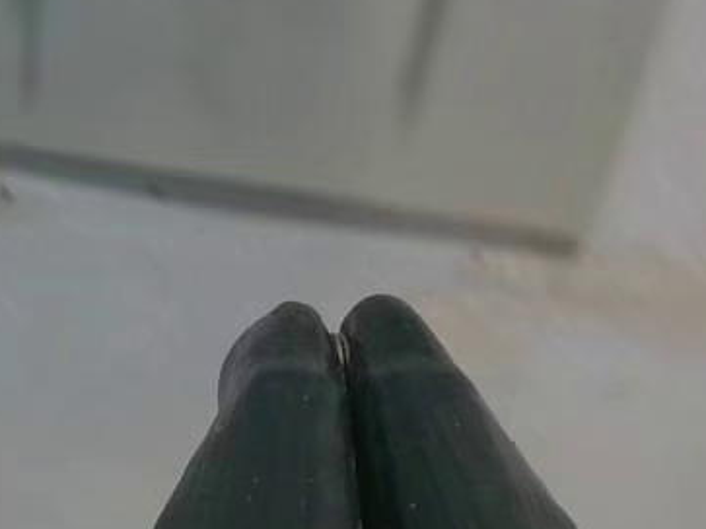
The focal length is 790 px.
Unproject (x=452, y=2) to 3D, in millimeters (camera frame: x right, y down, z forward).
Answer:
(29, -77, 241)

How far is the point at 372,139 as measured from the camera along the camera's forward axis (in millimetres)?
256

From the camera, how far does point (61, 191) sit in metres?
0.260

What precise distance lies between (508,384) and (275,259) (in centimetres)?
9.9

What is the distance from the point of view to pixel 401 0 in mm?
240

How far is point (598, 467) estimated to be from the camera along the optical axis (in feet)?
1.028

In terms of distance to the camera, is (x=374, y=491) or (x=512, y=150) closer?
(x=374, y=491)

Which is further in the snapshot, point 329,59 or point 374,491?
point 329,59

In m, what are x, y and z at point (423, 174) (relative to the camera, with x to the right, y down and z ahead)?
(0.022, -0.029, 0.261)

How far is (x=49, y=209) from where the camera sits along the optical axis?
0.862ft

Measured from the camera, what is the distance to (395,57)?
0.246 metres

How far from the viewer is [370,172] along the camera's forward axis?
0.260m

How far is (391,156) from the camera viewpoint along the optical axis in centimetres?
25.8

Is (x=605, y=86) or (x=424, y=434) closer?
(x=424, y=434)

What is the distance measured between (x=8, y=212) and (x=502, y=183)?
0.168 m

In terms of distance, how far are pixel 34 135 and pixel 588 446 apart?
23.3 cm

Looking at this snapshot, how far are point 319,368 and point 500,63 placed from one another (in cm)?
19.1
